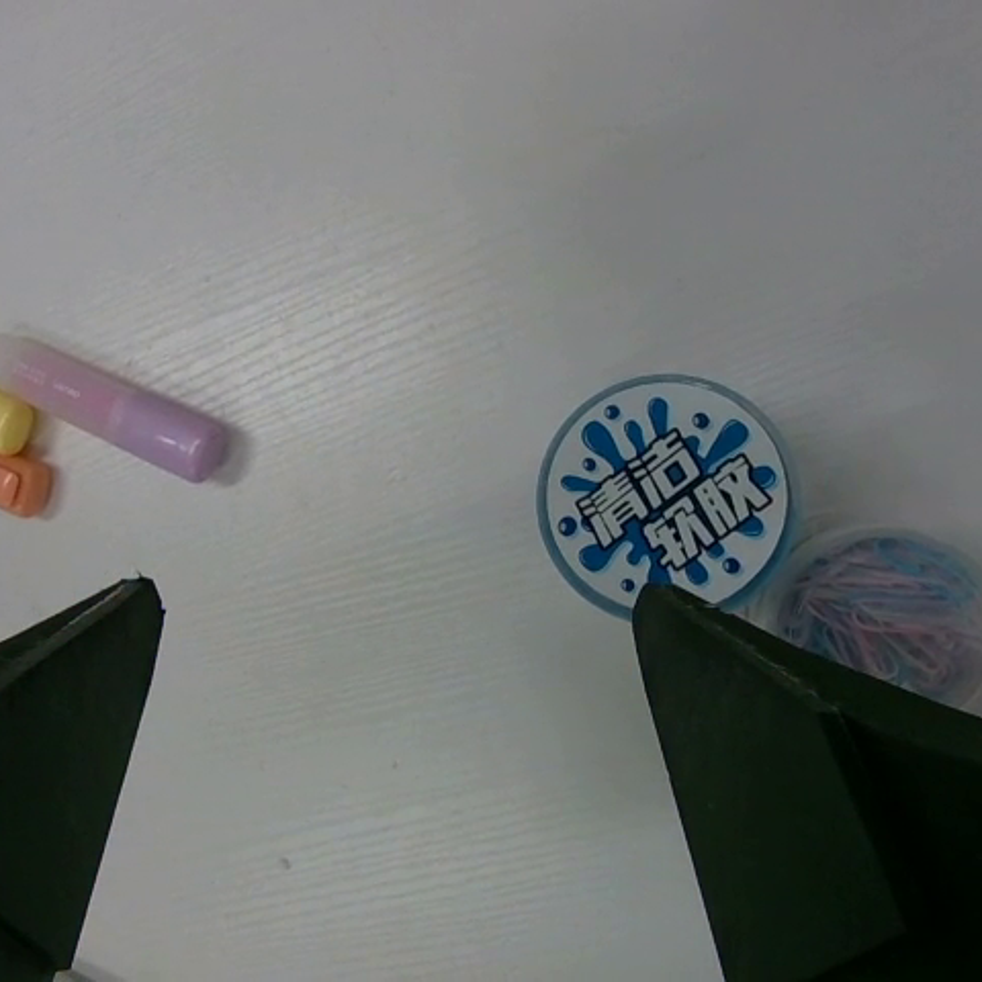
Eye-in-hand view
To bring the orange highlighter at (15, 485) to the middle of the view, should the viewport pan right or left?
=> Left.
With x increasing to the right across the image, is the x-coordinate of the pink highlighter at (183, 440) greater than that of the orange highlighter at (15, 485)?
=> Yes.
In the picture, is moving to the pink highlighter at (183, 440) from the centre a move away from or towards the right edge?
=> Away from.
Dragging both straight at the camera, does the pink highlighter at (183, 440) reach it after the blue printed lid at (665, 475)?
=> Yes.
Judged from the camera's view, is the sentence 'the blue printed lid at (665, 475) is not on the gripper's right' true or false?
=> False.
